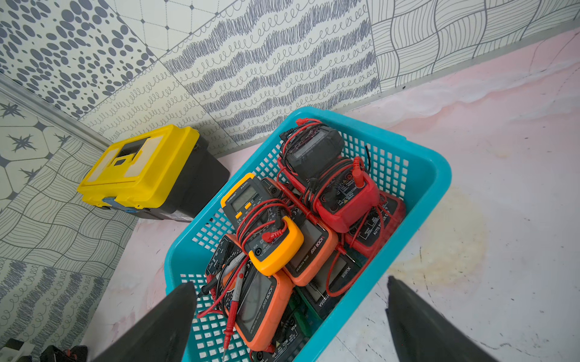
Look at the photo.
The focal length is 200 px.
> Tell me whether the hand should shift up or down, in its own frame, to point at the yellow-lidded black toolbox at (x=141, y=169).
down
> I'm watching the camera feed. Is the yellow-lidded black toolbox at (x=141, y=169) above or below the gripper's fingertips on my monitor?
above
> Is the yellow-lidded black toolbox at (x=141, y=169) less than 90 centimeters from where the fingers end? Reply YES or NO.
YES
